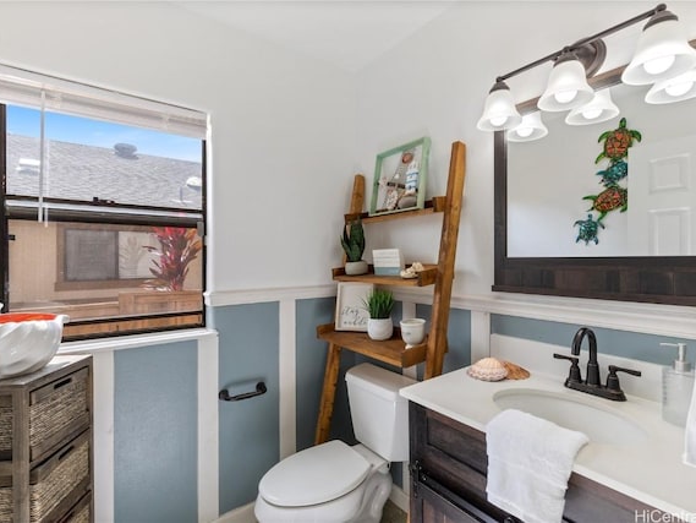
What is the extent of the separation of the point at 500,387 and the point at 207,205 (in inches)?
54.7

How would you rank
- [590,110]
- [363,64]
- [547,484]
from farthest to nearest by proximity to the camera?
[363,64] → [590,110] → [547,484]

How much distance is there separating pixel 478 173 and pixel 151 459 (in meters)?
1.76

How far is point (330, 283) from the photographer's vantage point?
187cm

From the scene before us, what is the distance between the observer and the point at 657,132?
954 mm

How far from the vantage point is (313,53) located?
1.79 m

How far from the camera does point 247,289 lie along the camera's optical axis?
1.60 metres

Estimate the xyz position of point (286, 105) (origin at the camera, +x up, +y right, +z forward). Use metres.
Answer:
(0.79, -0.31, 1.75)

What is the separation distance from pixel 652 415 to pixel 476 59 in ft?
4.41

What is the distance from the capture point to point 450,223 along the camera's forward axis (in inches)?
53.1

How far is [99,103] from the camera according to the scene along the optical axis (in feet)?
4.29

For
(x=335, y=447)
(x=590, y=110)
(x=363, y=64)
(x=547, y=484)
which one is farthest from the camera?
(x=363, y=64)

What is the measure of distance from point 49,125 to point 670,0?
2009mm

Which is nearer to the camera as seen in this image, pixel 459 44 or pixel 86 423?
pixel 86 423

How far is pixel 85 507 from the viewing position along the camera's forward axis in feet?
3.62

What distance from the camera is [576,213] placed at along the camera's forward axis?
1.11m

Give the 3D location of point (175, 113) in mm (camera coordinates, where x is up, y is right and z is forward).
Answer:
(630, -735, 1452)

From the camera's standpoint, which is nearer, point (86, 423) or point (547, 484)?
point (547, 484)

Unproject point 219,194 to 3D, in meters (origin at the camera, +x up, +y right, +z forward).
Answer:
(0.30, -0.58, 1.53)

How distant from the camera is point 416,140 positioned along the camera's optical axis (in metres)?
1.63

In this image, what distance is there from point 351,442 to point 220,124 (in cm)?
179

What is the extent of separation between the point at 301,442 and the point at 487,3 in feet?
7.08

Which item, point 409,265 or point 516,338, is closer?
point 516,338
